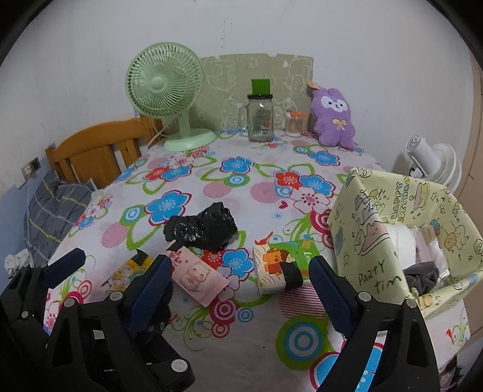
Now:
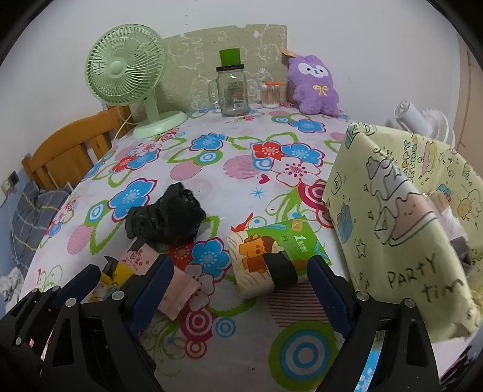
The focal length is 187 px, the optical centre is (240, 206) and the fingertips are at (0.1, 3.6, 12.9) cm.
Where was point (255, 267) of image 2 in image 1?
[273, 271]
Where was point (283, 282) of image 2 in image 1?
[292, 285]
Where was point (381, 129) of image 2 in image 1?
[376, 173]
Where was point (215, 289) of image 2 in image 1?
[240, 286]
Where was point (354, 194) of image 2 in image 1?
[346, 219]
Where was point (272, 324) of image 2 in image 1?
[280, 315]
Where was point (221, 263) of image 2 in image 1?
[246, 267]
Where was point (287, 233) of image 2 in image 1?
[298, 249]
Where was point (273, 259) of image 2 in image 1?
[287, 266]
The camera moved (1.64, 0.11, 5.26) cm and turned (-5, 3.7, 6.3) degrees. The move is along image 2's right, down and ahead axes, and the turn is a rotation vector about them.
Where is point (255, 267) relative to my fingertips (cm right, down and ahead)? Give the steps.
Match in image 1: (273, 271)
Lens distortion: too large to triangulate
Depth ≈ 12.5 cm
Right of the camera ≈ 1.1 cm
Down from the camera ≈ 4.3 cm
Offset = (right, down, depth) − fingertips = (1.1, 4.3, 12.5) − (0.1, 3.6, 12.9) = (1.0, 0.7, -0.4) cm
Would the fingertips close on that exact spot? yes
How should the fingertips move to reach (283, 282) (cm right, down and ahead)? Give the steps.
Match in image 1: (292, 285)
Lens distortion: too large to triangulate
Depth ≈ 12.0 cm
Right of the camera ≈ 3.1 cm
Down from the camera ≈ 5.3 cm
Offset = (right, down, depth) − fingertips = (3.1, 5.3, 12.0) − (0.1, 3.6, 12.9) = (3.0, 1.7, -0.9) cm
Would the fingertips close on that exact spot? maybe
